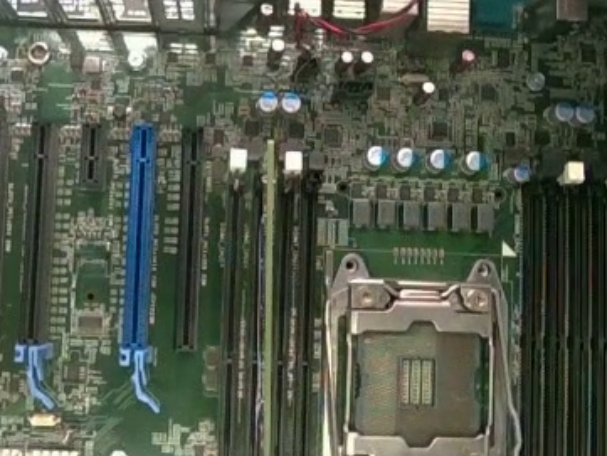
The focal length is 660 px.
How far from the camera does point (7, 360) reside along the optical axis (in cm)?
25.9

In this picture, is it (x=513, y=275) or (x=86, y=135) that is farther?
(x=513, y=275)

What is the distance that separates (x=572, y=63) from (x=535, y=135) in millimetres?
37

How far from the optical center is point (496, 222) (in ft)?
0.961

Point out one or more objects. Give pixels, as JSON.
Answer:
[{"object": "ram", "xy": [269, 320]}]

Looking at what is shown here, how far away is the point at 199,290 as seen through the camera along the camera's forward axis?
0.894 feet

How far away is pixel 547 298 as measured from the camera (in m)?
0.291

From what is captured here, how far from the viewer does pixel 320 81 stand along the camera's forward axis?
0.288 meters

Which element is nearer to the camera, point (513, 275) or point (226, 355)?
point (226, 355)

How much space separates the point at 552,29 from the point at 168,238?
183 mm

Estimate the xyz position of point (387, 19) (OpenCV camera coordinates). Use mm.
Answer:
(33, -83, 272)

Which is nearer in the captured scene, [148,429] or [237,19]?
[148,429]

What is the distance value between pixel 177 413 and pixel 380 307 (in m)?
0.095

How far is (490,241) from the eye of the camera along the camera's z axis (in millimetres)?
292

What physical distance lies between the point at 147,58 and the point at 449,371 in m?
0.183

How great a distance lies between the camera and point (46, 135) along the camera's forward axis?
0.266 metres

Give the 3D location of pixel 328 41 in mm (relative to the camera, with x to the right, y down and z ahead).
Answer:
(10, -80, 289)

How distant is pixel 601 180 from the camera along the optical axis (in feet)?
0.932
